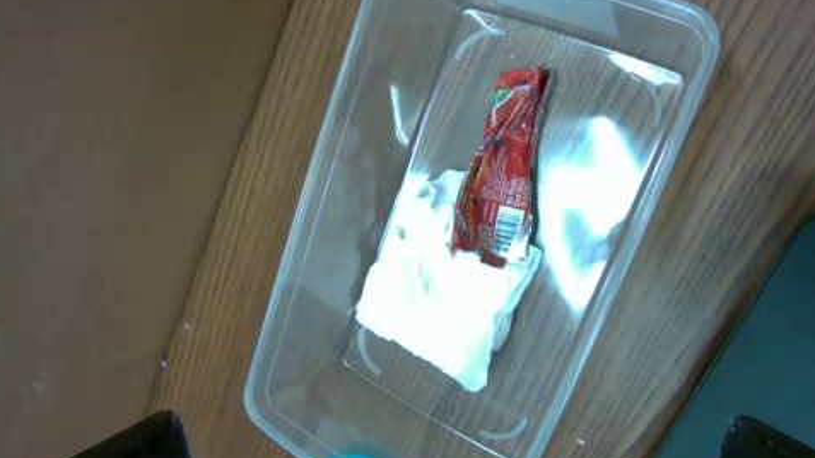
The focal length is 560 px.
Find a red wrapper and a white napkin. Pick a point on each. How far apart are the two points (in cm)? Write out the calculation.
Red wrapper: pixel (492, 228), depth ≈ 35.6 cm
White napkin: pixel (439, 299), depth ≈ 38.9 cm
Difference in the image plane ≈ 6.0 cm
Depth difference = 38.9 − 35.6 = 3.3 cm
Distance = √(difference in the image plane² + depth difference²) = √(6.0² + 3.3²) = 6.8 cm
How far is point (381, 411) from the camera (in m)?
0.44
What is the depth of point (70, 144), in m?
0.35
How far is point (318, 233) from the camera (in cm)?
35.4
